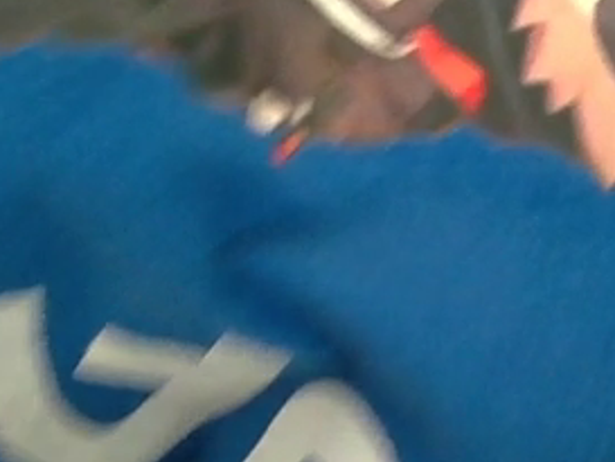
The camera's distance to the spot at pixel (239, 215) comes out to 81 mm.
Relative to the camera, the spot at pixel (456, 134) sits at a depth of 88 mm.
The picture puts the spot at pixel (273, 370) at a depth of 83 mm.
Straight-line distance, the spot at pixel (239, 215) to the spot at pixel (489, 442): 30 mm.
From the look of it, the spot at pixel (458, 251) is 81 mm from the camera.
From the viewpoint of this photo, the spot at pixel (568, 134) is 86 mm away.
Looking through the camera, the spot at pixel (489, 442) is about 77 mm away.
